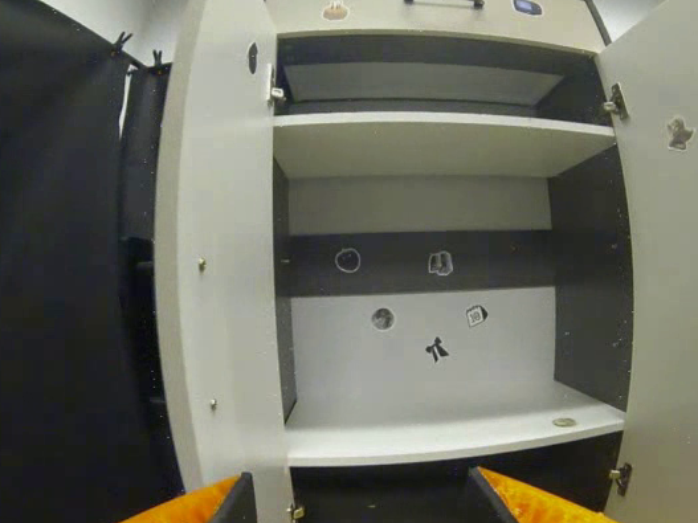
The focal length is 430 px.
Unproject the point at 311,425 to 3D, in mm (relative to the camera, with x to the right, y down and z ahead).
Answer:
(-54, 257, 554)

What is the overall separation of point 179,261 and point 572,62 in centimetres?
61.4

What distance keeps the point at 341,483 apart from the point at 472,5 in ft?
2.91

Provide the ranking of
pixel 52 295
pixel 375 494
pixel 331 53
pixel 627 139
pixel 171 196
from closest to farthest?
pixel 171 196
pixel 627 139
pixel 331 53
pixel 375 494
pixel 52 295

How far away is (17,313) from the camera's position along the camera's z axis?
2.175 ft

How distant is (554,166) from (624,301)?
0.909 feet

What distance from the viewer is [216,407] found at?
24.4 cm

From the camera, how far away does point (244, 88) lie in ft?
1.12

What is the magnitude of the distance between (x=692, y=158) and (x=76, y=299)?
3.748 feet

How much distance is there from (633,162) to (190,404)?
55.7 cm

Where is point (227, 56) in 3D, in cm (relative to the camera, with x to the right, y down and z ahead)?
(-9.4, -17.9, 28.3)

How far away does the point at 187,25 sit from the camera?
224 millimetres

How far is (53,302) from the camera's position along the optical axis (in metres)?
0.77

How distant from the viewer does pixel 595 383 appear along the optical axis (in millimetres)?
548

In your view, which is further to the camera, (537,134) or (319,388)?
(319,388)

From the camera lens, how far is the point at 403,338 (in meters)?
0.70

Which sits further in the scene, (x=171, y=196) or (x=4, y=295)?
(x=4, y=295)

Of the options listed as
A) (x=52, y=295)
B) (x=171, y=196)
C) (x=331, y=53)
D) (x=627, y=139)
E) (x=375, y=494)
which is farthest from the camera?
(x=52, y=295)

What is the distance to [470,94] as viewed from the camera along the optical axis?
67.8 centimetres

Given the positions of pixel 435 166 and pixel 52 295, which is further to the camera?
pixel 52 295

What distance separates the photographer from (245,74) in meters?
0.34

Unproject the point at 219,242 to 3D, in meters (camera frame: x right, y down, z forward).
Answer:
(-0.089, -0.015, 0.283)

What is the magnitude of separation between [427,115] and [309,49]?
0.20 meters
